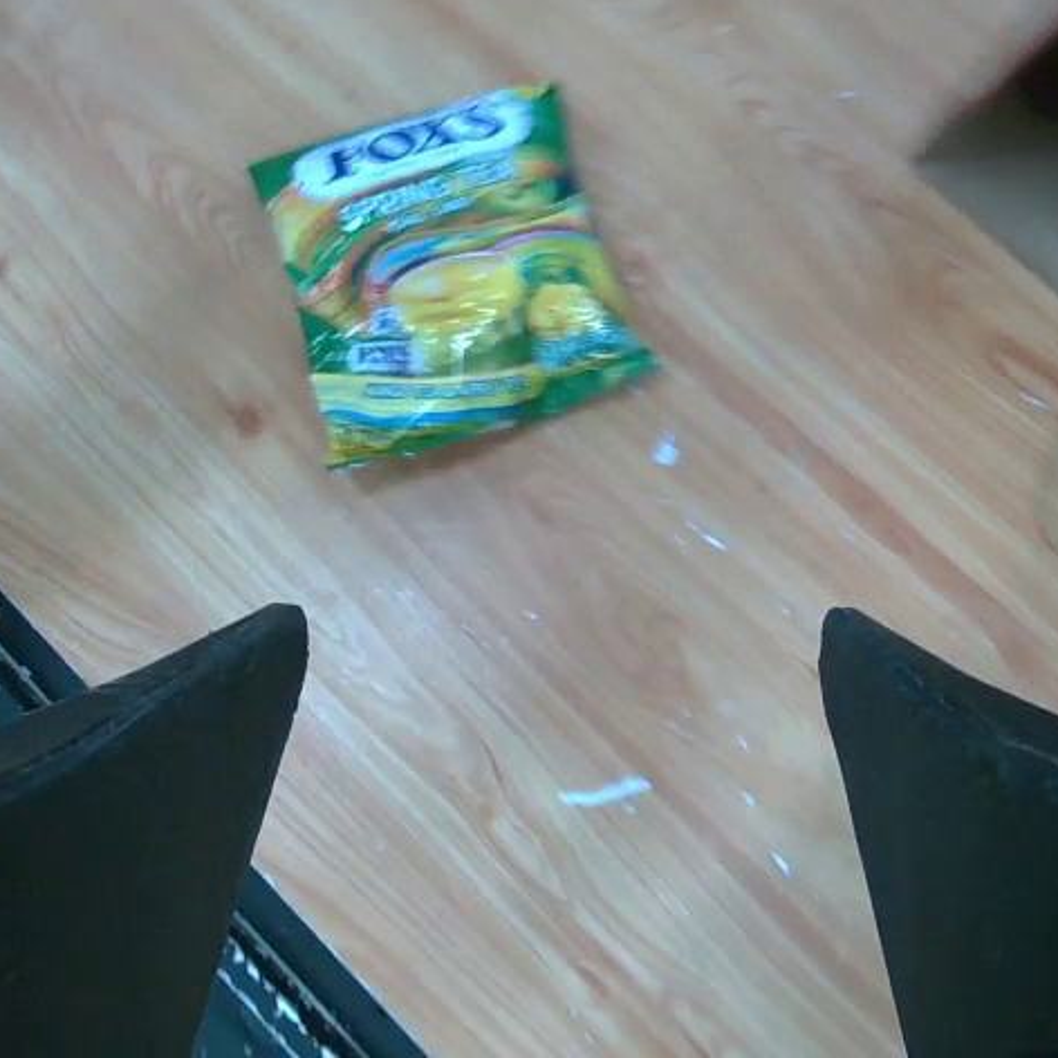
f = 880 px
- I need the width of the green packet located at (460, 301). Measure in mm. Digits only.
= 122
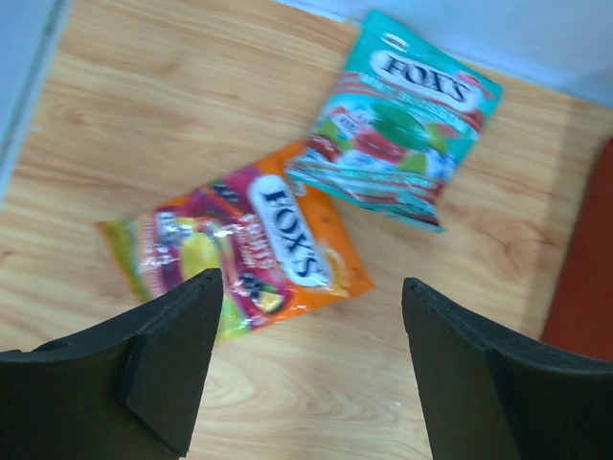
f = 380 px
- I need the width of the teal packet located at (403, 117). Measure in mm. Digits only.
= 121
